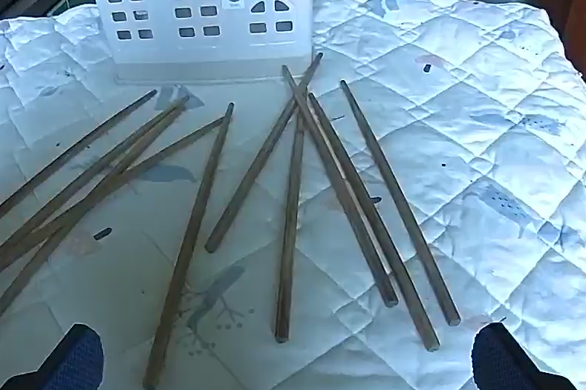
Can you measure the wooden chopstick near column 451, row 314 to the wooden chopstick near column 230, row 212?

about 15.2 cm

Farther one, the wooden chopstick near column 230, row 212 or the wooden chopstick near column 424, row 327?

the wooden chopstick near column 230, row 212

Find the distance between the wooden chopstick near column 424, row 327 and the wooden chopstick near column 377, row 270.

about 4.5 cm

